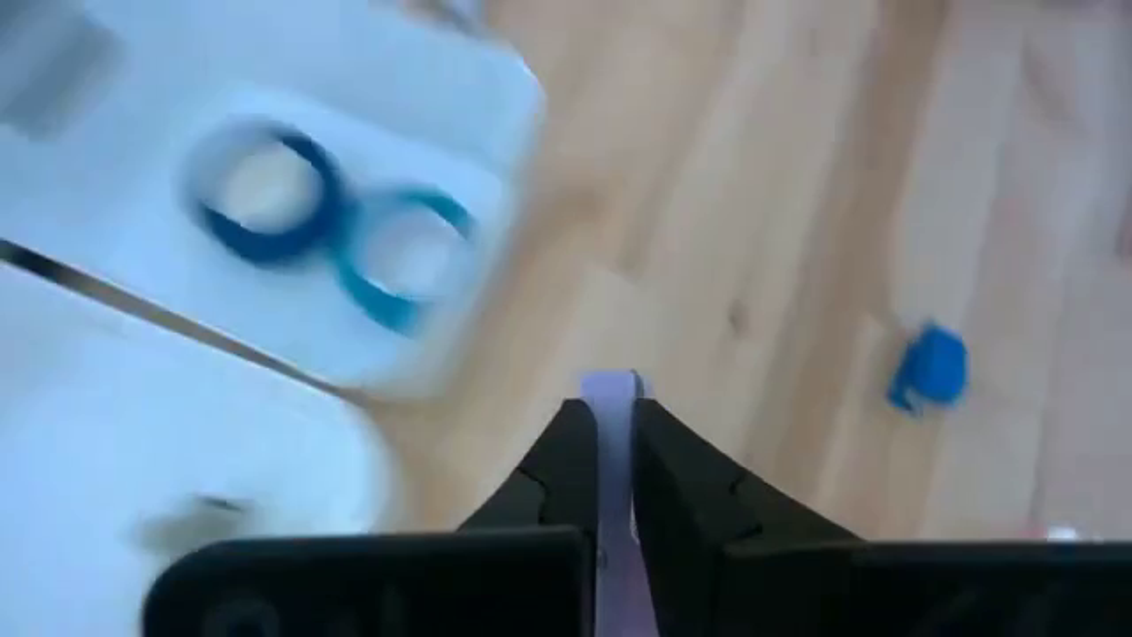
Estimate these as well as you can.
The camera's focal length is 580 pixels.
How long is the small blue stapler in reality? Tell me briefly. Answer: It measures roughly 4 centimetres.
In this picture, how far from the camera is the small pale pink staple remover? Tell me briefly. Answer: The depth is 10 centimetres.
